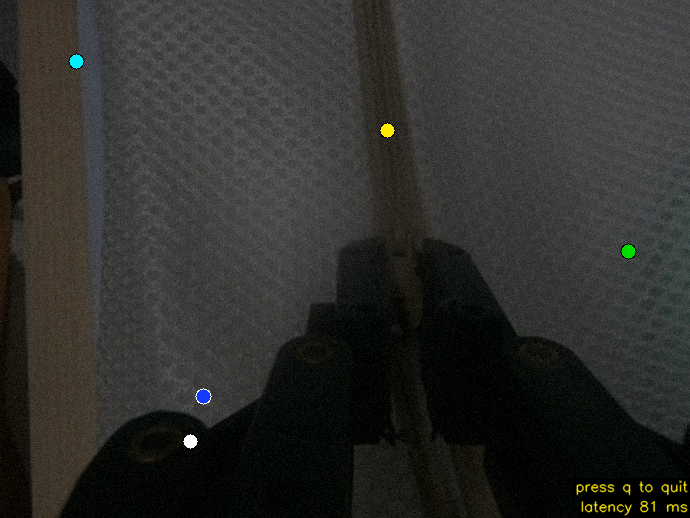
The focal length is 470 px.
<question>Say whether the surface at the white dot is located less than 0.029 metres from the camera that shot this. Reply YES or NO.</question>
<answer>NO</answer>
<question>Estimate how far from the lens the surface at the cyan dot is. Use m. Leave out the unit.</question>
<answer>0.147</answer>
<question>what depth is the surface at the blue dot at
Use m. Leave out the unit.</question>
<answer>0.098</answer>
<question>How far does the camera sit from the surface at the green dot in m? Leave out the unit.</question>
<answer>0.125</answer>
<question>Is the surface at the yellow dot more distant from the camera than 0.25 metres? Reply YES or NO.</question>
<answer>NO</answer>
